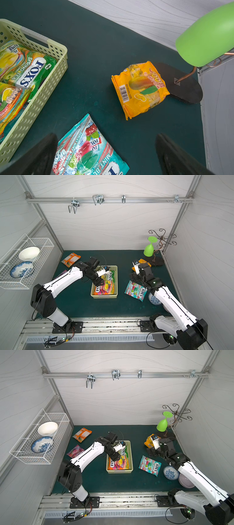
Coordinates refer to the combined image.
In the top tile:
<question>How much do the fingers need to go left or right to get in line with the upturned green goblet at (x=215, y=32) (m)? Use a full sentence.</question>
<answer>The lateral offset of the upturned green goblet at (x=215, y=32) from the gripper fingertips is 0.194m right.</answer>
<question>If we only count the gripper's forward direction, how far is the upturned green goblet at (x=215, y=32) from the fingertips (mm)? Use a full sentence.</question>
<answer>Along where the gripper points, the separation between its tips and the upturned green goblet at (x=215, y=32) is 138mm.</answer>
